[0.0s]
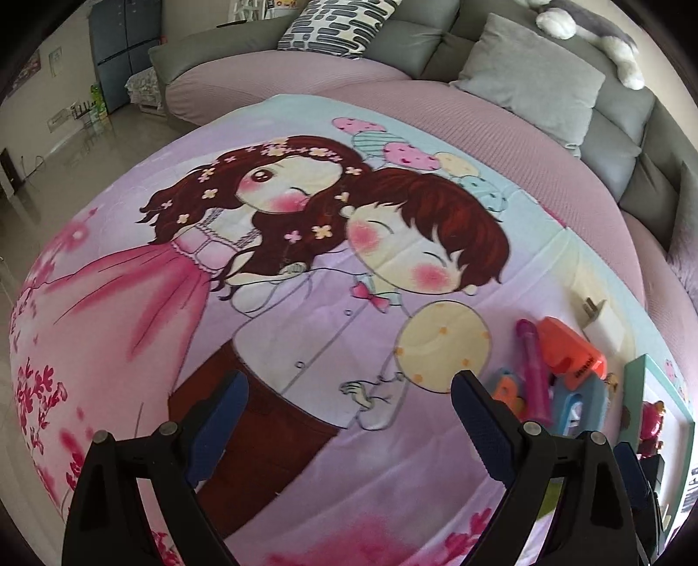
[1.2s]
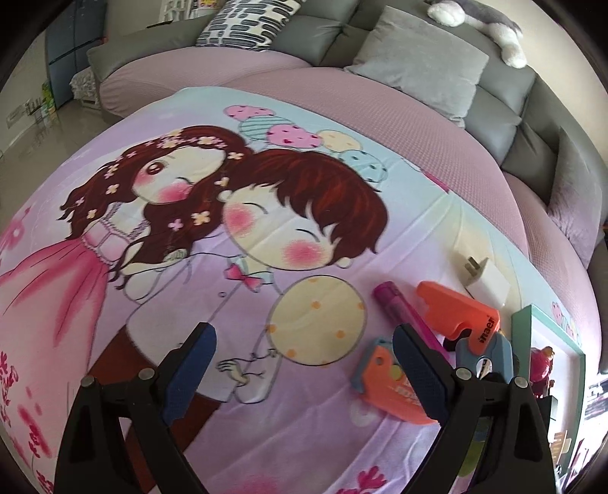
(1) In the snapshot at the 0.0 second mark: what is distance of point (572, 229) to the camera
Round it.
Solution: 11 inches.
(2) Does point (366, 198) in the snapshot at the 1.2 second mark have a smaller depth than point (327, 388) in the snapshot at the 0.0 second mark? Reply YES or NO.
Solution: NO.
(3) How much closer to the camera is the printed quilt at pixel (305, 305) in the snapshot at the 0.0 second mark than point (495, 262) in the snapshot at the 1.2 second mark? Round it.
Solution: 2 inches.
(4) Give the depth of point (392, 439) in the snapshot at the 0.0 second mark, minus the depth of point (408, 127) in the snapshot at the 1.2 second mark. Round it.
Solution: -9 inches.
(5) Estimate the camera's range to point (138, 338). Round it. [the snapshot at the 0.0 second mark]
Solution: 5 inches.
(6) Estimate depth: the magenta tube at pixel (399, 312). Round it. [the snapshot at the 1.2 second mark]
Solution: 6 inches.
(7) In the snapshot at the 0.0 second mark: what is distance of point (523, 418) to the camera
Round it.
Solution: 5 inches.
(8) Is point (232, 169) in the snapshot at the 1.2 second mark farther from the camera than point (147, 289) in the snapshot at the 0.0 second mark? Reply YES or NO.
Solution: YES.
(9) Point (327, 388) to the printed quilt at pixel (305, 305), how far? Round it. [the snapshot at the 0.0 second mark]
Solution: 2 inches.
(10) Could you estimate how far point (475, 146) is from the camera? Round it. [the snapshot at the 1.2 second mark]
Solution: 18 inches.
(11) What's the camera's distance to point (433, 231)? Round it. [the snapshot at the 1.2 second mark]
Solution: 8 inches.
